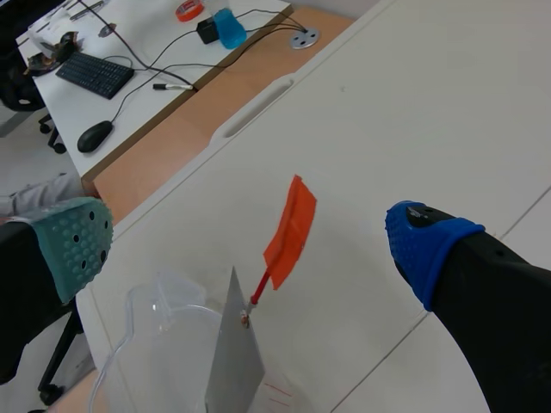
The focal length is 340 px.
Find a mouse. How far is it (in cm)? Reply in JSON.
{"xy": [95, 135], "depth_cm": 83.1}
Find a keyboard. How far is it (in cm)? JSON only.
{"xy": [100, 77], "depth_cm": 100.5}
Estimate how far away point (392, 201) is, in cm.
26.8
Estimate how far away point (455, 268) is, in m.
0.086
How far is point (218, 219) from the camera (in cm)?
31.6
